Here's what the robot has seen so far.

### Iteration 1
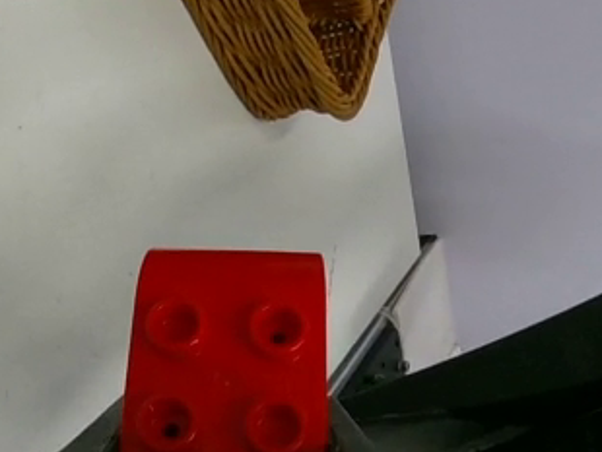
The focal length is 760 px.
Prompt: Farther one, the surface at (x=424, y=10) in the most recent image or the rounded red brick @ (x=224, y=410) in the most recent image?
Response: the surface at (x=424, y=10) in the most recent image

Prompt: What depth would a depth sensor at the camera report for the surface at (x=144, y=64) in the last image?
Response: 38.0cm


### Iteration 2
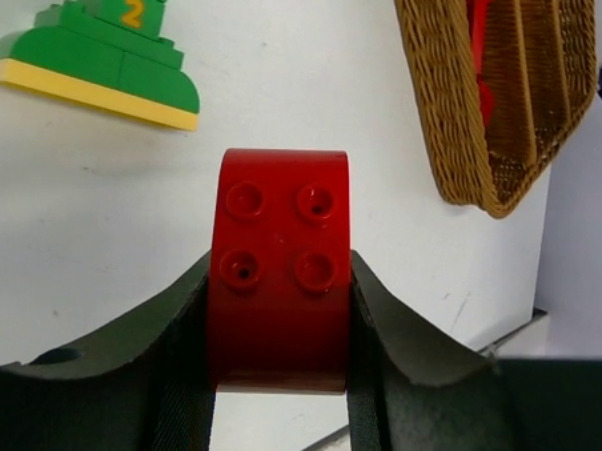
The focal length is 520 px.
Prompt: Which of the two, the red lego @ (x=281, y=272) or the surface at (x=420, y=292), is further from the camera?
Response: the surface at (x=420, y=292)

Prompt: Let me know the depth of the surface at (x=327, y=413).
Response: 45.5cm


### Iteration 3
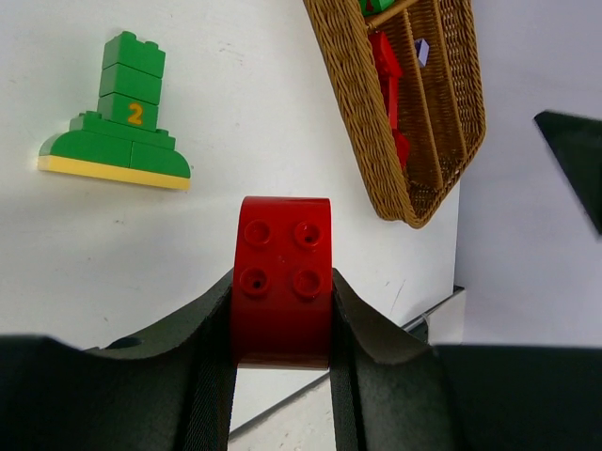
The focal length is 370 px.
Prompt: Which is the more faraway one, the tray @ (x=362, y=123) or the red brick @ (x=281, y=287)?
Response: the tray

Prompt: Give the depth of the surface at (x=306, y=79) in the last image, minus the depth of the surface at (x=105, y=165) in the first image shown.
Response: 6.0cm

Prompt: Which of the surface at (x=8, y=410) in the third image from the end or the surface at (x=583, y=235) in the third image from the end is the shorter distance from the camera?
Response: the surface at (x=8, y=410) in the third image from the end

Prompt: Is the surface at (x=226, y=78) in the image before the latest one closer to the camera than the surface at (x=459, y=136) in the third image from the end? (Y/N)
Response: Y

